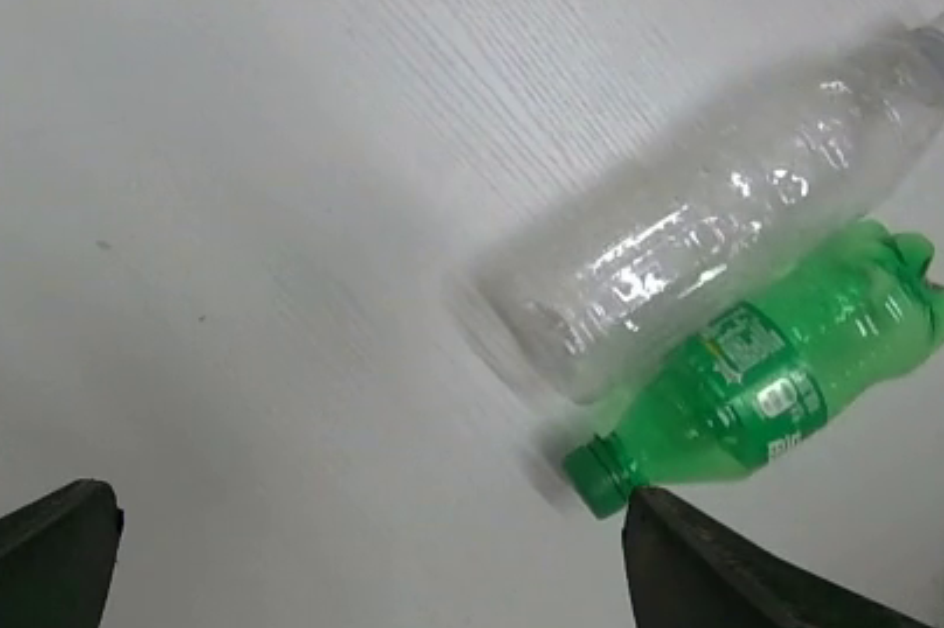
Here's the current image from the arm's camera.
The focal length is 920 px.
> How far is the green bottle at (767, 370) in front of your fingers, counting only the direction they point?
0.14 m
> Relative to the gripper, how far over to the left or right is the green bottle at (767, 370)?
Right: 0.14 m
